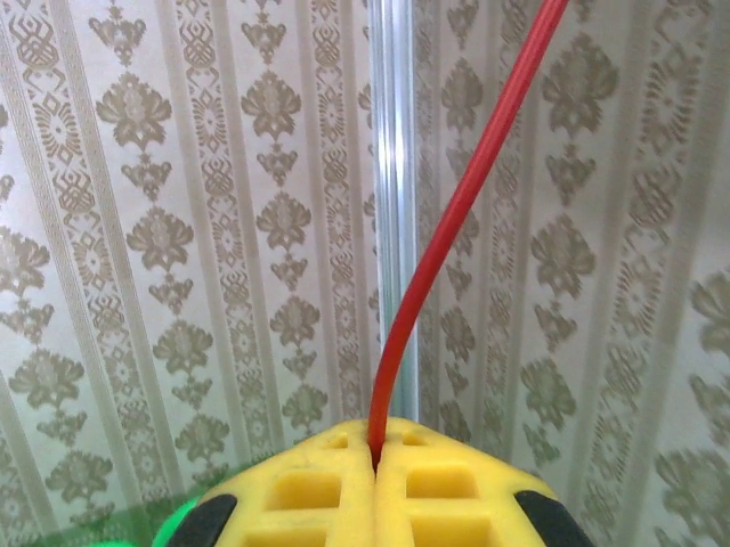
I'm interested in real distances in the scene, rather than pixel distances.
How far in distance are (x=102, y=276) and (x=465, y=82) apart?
43.3 centimetres

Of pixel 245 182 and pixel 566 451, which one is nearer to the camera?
pixel 566 451

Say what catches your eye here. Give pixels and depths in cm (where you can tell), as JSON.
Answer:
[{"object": "red cable", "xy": [456, 217]}, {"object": "metal corner post", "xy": [394, 171], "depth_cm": 56.7}, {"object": "patterned wall", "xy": [171, 227], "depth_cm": 49.4}]

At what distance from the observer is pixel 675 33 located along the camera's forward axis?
0.267m

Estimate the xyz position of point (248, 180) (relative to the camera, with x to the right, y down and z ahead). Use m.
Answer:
(-0.139, -0.107, 0.515)

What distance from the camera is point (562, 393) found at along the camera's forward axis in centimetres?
40.3

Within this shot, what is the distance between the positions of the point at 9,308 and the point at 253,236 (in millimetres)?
257

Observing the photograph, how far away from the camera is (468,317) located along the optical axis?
0.517 meters

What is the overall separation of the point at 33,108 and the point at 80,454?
38.4 cm

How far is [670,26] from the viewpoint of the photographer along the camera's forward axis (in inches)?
10.59

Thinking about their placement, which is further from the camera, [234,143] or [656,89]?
[234,143]

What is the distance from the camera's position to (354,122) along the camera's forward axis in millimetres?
550

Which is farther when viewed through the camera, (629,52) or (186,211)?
(186,211)

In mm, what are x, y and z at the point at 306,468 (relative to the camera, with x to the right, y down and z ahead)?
(-10, 32, 72)

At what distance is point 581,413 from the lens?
0.387 meters

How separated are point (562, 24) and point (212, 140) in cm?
35.5

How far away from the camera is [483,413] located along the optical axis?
1.720 ft

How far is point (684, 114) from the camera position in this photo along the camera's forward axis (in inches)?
10.65
